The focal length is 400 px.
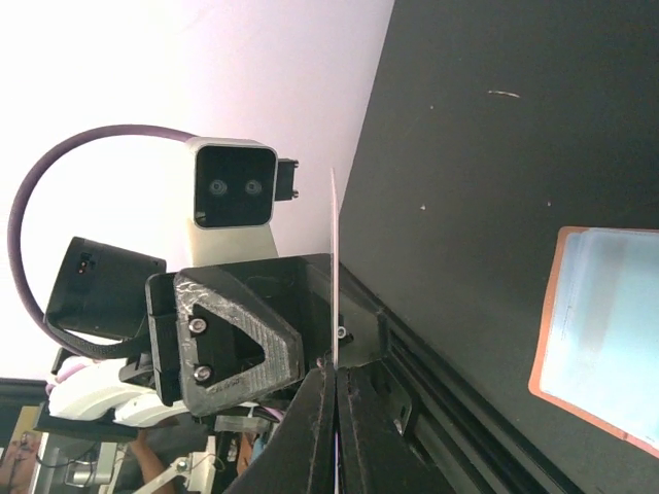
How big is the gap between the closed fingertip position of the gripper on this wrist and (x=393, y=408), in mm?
314

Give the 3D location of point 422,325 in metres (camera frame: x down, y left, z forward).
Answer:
(0.072, -0.091, 0.377)

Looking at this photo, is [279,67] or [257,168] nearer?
[257,168]

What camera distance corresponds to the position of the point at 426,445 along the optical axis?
33.6 cm

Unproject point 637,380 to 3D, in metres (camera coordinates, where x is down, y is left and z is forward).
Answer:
(0.061, -0.145, 0.185)

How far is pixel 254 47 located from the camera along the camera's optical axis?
616mm

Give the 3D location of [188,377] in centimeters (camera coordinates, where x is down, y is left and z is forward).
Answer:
(5.7, 6.0, 17.6)

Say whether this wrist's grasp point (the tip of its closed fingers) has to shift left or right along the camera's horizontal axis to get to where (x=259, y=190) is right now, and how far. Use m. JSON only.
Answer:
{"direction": "left", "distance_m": 0.036}

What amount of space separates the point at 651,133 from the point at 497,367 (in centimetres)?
16.8

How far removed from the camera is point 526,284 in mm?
269

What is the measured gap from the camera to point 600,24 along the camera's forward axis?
0.820 ft

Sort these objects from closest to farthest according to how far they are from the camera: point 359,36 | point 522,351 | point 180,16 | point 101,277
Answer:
1. point 101,277
2. point 522,351
3. point 180,16
4. point 359,36

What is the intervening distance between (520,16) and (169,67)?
482 millimetres

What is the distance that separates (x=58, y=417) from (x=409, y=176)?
46.7cm

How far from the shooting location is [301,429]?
63mm

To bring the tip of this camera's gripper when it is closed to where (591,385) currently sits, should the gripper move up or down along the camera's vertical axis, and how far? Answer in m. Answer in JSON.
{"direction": "down", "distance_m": 0.037}

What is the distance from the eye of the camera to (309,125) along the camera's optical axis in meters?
0.67

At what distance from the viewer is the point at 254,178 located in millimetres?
203

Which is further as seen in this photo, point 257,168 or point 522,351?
point 522,351

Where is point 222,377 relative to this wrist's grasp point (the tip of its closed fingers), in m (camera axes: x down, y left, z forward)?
(0.023, 0.047, 0.080)

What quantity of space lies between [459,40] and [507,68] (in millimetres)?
100

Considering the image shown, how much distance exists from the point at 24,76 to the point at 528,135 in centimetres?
64.2

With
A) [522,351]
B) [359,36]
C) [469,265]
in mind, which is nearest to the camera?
[522,351]

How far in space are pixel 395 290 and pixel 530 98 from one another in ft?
0.73

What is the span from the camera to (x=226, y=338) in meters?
0.18

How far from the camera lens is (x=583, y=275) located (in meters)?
0.22

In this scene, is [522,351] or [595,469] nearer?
[595,469]
